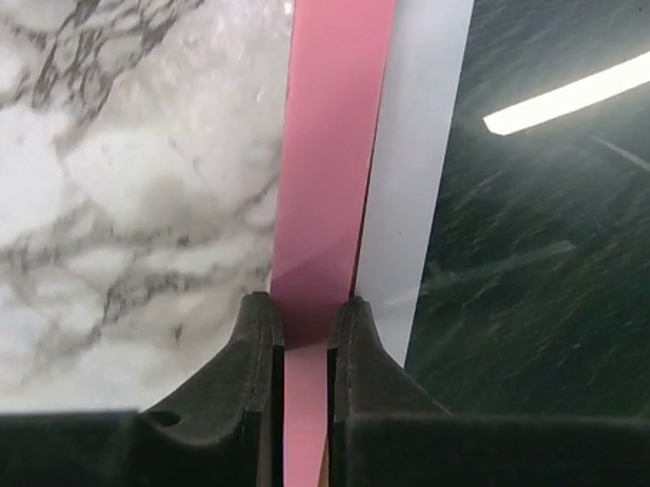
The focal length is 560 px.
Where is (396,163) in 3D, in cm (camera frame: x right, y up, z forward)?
(2.0, 2.2, 15.2)

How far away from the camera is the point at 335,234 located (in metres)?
0.132

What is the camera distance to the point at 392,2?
0.112 m

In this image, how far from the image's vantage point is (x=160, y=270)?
18.3 cm

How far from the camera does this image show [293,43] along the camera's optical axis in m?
0.117

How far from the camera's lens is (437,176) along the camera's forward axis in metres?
0.153

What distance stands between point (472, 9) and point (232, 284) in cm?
10.7

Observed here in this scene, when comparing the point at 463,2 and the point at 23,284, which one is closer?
the point at 463,2

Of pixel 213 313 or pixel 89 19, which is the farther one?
pixel 213 313

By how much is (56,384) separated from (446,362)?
0.478 feet

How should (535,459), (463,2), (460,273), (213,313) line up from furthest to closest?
1. (213,313)
2. (460,273)
3. (463,2)
4. (535,459)

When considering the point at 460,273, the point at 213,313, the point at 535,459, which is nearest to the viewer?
the point at 535,459

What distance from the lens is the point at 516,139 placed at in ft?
0.479

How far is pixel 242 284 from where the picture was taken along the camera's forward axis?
0.593ft

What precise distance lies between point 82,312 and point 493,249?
0.139 meters

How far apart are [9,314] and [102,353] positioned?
0.116 ft

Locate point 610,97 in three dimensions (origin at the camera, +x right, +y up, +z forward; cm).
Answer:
(7.2, 3.7, 13.9)

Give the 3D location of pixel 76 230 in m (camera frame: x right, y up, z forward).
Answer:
(-0.079, 0.004, 0.181)

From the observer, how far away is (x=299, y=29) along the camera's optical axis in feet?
0.378

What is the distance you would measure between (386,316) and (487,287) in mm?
32

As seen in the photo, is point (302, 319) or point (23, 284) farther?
point (23, 284)

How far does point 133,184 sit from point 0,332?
86 mm

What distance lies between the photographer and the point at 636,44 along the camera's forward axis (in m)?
0.132
